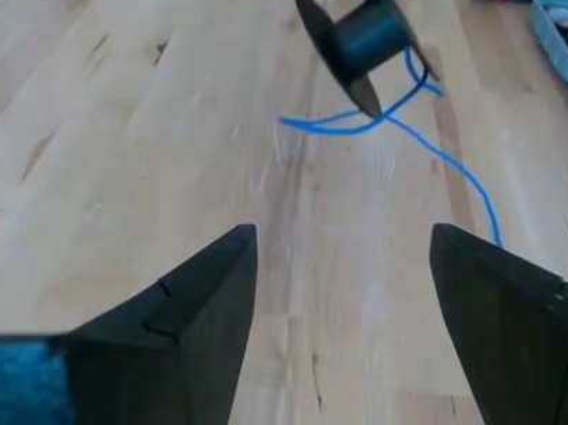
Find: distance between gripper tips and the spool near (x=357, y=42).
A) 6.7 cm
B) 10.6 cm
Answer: B
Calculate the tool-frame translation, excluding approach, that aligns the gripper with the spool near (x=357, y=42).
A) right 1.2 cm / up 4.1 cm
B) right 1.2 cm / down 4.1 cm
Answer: A
